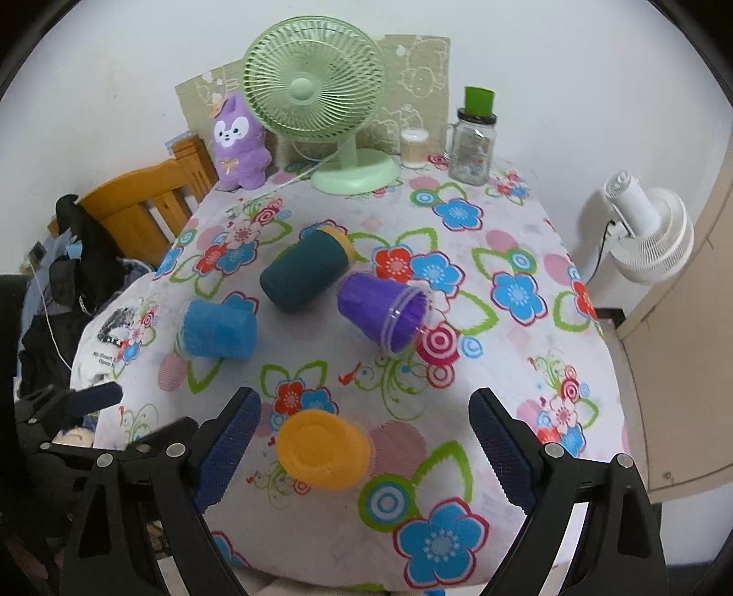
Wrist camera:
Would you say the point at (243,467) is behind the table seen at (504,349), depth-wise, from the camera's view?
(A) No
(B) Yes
A
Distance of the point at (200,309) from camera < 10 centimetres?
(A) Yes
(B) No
B
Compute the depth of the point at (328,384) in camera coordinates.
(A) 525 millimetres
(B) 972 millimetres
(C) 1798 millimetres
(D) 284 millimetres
D
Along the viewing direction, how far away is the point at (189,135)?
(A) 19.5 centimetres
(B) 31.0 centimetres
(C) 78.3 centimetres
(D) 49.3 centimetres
D
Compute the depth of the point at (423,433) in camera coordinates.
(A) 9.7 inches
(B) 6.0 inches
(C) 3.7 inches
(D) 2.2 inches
A
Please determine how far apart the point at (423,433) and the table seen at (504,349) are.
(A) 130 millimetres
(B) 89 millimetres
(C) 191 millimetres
A
